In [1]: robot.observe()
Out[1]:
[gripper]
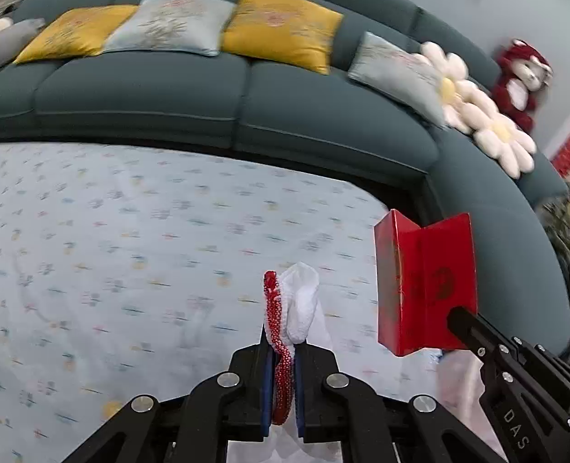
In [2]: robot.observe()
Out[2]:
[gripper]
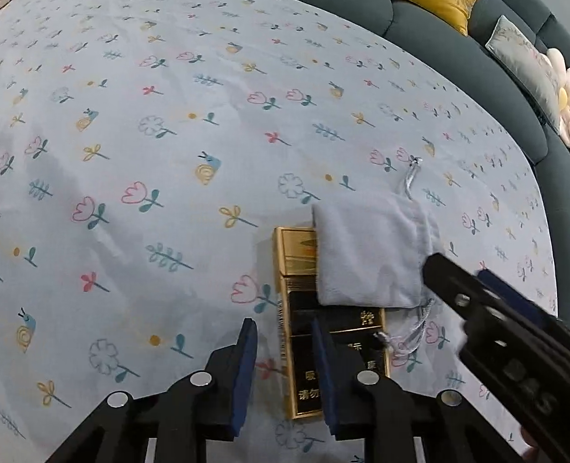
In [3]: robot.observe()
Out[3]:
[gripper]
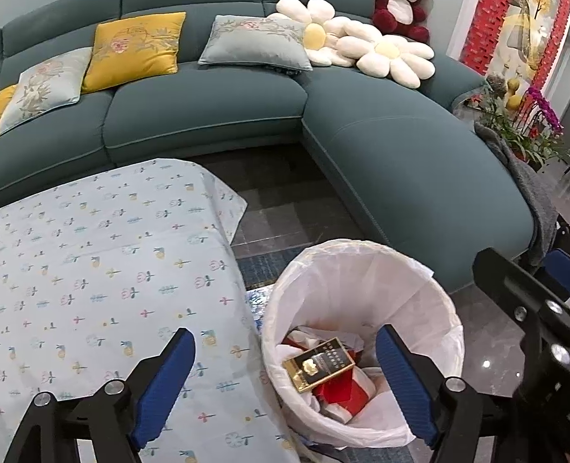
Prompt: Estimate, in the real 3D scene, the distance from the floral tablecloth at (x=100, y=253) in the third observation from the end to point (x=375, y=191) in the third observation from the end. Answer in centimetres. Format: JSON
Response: {"answer_cm": 116.1}

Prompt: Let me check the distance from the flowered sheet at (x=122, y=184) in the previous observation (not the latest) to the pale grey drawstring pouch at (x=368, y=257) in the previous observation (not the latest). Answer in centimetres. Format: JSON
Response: {"answer_cm": 13.8}

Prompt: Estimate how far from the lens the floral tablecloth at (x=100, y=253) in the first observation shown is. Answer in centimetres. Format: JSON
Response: {"answer_cm": 26.9}

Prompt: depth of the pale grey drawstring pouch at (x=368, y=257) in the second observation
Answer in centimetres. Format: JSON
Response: {"answer_cm": 13.9}

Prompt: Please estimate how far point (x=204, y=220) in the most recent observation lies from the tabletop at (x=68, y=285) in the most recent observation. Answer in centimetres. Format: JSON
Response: {"answer_cm": 22.0}

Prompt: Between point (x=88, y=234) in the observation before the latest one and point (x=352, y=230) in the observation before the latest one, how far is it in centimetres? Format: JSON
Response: {"answer_cm": 13.8}

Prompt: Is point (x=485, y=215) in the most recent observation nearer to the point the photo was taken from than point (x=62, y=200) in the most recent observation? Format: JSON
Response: {"answer": false}

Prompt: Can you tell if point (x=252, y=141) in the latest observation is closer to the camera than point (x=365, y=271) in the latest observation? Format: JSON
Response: {"answer": false}

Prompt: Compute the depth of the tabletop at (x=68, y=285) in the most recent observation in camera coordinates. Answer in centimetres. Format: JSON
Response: {"answer_cm": 29.0}

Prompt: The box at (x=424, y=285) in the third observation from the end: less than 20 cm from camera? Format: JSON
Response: {"answer": true}

